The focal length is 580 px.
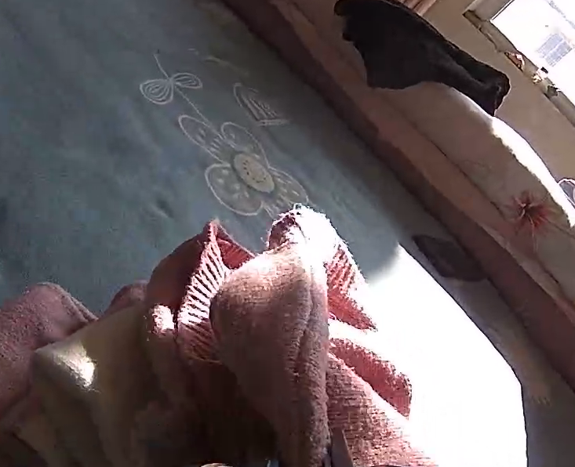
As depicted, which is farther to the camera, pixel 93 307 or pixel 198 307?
pixel 93 307

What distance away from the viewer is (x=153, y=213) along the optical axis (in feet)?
1.350

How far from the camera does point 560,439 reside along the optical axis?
66.8 cm

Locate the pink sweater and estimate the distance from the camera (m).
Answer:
[276,335], 0.131 m

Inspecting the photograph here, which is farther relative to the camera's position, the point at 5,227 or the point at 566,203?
the point at 566,203

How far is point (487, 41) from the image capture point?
7.860 feet

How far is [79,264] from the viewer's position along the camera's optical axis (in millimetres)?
322

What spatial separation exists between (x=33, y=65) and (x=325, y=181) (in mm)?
378

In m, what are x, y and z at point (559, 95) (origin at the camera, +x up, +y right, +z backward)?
(0.639, 1.180, -2.325)

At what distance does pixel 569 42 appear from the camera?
2331mm

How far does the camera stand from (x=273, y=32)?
1047 mm

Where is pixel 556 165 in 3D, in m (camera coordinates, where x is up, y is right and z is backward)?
(0.317, 1.145, -2.311)

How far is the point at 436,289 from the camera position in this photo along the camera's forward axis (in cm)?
71.5

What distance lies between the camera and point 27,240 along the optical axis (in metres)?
0.306

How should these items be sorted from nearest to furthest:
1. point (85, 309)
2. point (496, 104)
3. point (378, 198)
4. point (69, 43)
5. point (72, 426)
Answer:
point (72, 426) < point (85, 309) < point (69, 43) < point (378, 198) < point (496, 104)

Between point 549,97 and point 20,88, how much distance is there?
2.393 metres

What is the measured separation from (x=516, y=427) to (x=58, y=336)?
0.520 metres

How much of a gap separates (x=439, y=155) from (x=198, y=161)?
566mm
